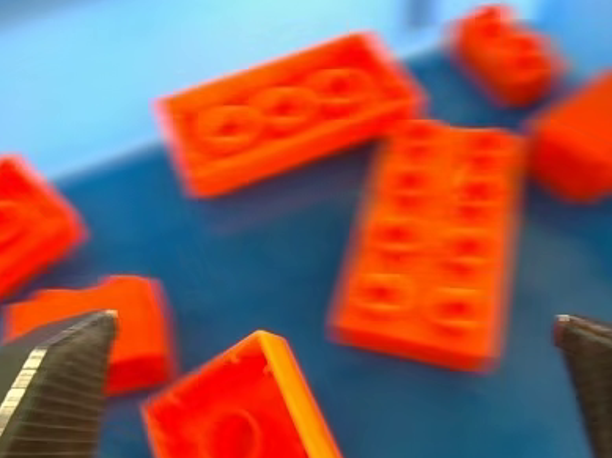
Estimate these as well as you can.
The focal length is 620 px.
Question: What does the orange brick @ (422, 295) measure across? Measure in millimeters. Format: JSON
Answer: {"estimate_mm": 37}

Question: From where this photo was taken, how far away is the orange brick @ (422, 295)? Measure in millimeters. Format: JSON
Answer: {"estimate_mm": 138}

